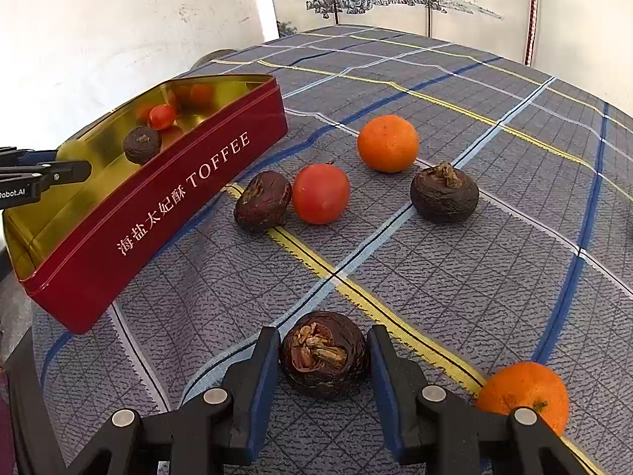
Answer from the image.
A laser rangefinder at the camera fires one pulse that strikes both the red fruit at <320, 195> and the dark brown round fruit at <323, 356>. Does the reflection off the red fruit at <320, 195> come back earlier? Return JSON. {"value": "no"}
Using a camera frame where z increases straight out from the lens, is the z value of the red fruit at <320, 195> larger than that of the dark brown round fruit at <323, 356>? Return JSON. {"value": "yes"}
